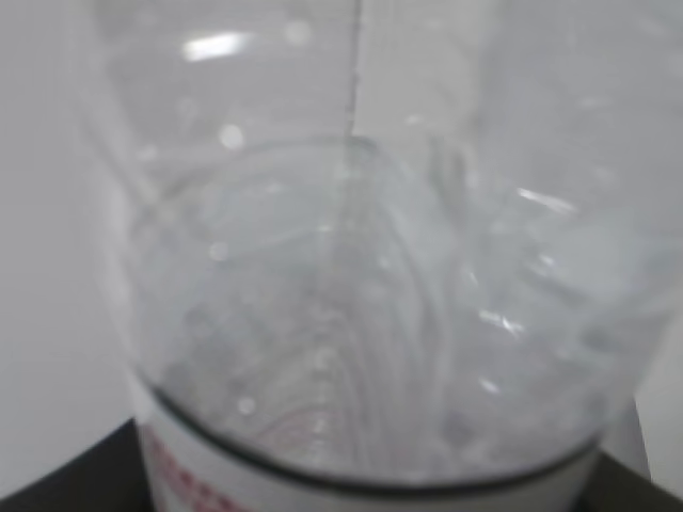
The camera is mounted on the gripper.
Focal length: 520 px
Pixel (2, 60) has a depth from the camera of 26.3 cm.
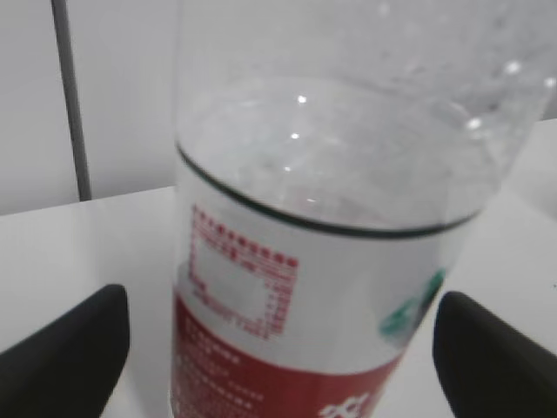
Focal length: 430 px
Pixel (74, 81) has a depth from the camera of 25.9 cm.
